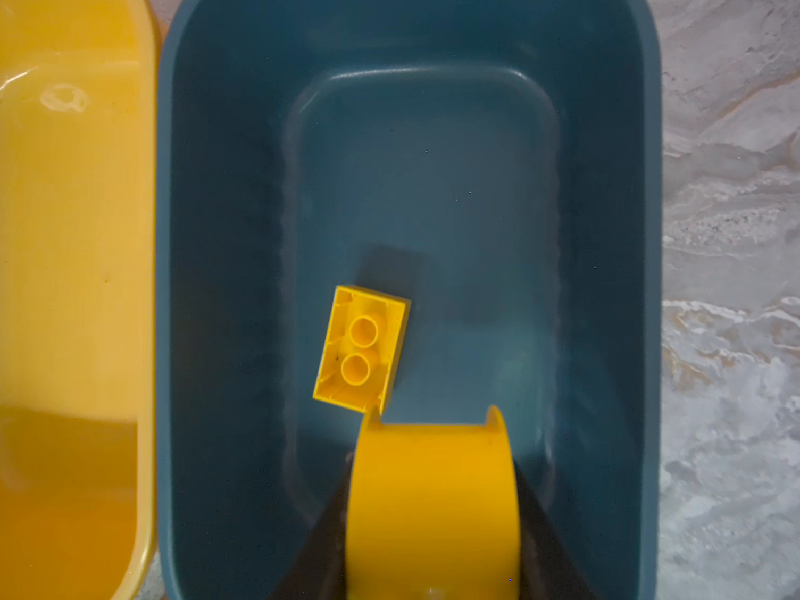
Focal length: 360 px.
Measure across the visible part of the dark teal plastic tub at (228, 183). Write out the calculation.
Physical size ~ 16.2 cm
Edge pixels: (157, 280), (660, 280)
Size in pixels = 660 - 157 = 503 px
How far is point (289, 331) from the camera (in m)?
0.180
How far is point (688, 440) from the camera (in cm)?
17.2
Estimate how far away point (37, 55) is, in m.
0.184
